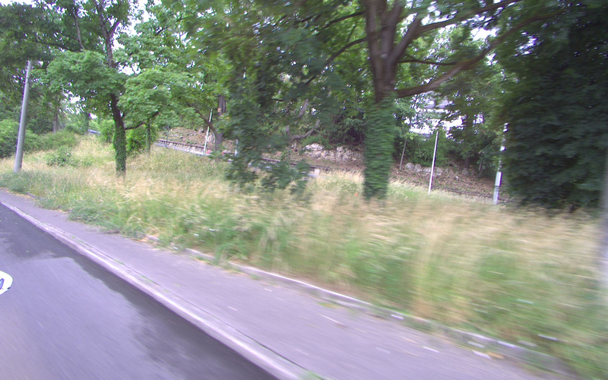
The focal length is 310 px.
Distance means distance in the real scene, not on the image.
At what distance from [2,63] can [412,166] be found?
1543 inches

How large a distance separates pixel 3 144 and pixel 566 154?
141ft

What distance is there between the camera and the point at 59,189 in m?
11.6

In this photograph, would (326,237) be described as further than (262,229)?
No

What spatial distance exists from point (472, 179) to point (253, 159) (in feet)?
123

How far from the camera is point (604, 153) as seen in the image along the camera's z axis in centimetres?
994

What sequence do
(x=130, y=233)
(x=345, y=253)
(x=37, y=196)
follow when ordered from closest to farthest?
1. (x=345, y=253)
2. (x=130, y=233)
3. (x=37, y=196)

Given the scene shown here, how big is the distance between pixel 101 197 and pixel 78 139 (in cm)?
3426

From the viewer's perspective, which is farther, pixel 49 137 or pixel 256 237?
pixel 49 137

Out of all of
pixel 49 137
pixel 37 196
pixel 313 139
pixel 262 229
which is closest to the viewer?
pixel 262 229

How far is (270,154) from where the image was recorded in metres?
10.4

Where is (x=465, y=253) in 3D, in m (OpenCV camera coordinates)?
(2.21, 0.74, 4.32)

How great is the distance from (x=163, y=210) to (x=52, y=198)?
6663mm

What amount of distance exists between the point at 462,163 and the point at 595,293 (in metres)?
42.4

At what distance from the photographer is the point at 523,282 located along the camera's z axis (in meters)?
3.86

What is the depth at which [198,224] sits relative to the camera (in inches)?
259

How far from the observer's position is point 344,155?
43.4 m

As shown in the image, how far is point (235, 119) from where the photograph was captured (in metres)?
8.98

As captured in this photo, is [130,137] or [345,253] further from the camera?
[130,137]

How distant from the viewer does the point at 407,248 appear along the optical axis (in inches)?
177

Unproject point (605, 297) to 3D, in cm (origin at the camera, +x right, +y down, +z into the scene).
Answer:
(281, 89, 292)

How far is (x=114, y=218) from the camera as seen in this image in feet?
25.7

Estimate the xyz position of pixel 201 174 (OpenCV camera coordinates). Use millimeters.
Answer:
(-8912, -1987, 26829)
